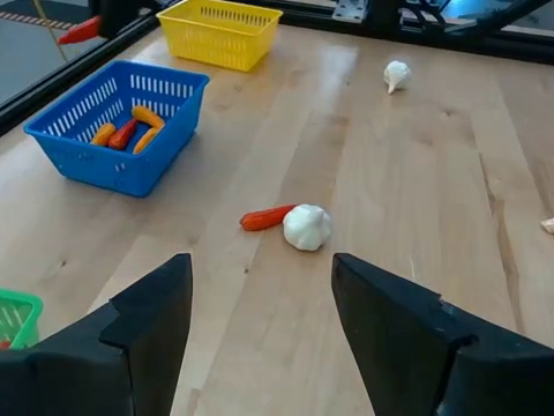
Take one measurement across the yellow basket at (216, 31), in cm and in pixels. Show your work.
True size ≈ 15.9 cm
Edge pixels: (160, 24), (272, 43)
Size in the image = √((272 − 160)² + (43 − 24)²) = 114 px
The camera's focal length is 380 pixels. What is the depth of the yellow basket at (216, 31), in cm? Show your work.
Depth = focal length × true size ÷ size in the image = 380 × 15.9 ÷ 114 = 53.0 cm
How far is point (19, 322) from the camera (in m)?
0.20
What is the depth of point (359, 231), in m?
0.31
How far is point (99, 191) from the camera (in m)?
0.34
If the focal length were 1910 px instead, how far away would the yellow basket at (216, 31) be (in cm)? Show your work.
Depth = focal length × true size ÷ size in the image = 1910 × 15.9 ÷ 114 = 266.4 cm
